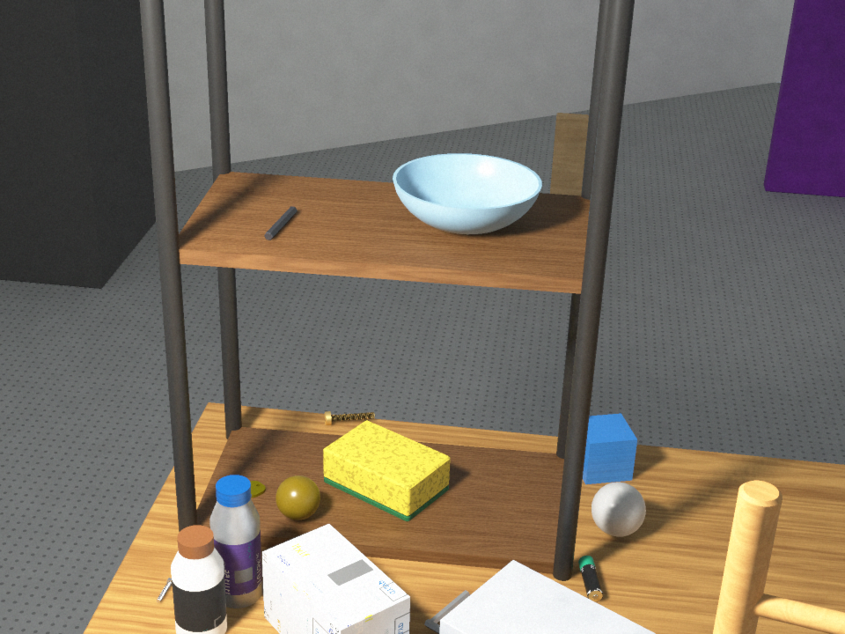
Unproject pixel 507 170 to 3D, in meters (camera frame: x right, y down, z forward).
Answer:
(0.079, -0.135, 1.165)

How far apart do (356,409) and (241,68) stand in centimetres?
173.2

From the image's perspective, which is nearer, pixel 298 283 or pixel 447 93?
pixel 298 283

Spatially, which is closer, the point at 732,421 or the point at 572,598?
the point at 572,598

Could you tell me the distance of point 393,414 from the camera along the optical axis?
3.021 metres

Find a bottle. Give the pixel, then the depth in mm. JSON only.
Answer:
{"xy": [198, 584], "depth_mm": 1053}

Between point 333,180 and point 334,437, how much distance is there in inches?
11.60

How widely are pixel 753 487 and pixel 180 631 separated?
0.617 m

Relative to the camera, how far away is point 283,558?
3.528 feet

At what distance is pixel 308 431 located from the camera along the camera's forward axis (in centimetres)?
138.5

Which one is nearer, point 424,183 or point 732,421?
point 424,183

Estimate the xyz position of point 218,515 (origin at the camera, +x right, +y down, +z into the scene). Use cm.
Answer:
(-17.6, 17.2, 109.1)

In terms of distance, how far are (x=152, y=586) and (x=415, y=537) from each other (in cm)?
24.7

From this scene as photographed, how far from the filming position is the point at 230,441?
4.394 feet

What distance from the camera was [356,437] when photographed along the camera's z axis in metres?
1.280

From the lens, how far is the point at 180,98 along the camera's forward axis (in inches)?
167.55

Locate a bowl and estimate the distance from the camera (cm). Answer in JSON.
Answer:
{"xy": [466, 190], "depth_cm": 117.3}

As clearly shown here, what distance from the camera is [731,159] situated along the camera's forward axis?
4.635m

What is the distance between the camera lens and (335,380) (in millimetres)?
3150
